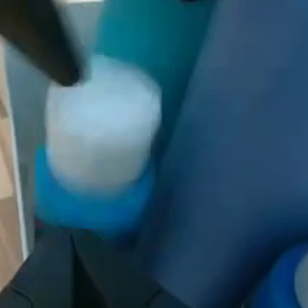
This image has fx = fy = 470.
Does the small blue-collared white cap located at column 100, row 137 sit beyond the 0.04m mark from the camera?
Yes
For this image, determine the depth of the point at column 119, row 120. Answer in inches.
I'd say 4.2in.
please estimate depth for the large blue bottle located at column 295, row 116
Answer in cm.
The camera is 10.1cm from the large blue bottle located at column 295, row 116.
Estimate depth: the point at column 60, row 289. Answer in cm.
I'd estimate 7.0cm.
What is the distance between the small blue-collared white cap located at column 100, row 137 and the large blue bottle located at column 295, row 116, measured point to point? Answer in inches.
Estimated: 1.5in.
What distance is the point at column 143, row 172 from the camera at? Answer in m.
I'd say 0.124m.
